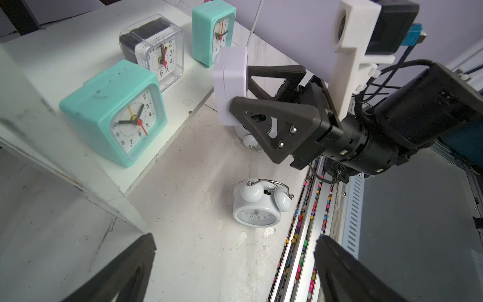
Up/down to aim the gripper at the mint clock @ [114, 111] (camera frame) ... up
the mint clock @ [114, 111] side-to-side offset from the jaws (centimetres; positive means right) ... -8
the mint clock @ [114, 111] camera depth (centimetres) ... 11
